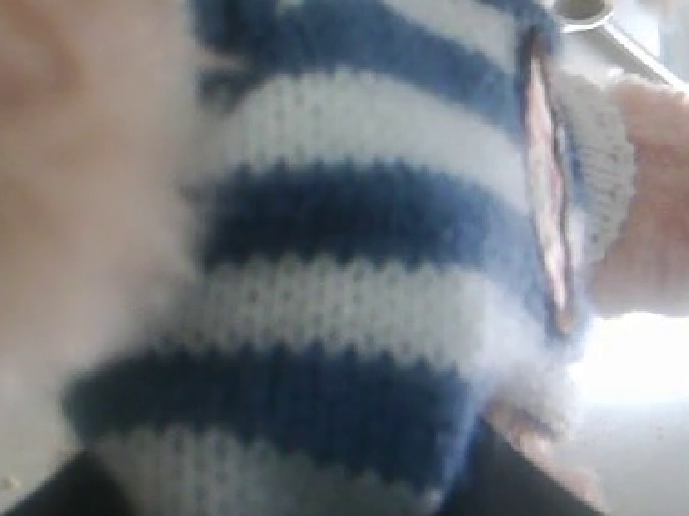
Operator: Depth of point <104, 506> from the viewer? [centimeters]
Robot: 8.6cm
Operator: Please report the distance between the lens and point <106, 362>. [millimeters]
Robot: 88mm
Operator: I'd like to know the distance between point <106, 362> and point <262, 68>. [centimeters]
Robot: 3.3cm
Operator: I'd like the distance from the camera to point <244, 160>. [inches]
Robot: 3.4in
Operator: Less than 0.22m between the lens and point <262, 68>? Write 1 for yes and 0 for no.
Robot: 1
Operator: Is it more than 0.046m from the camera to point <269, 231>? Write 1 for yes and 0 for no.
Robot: 1
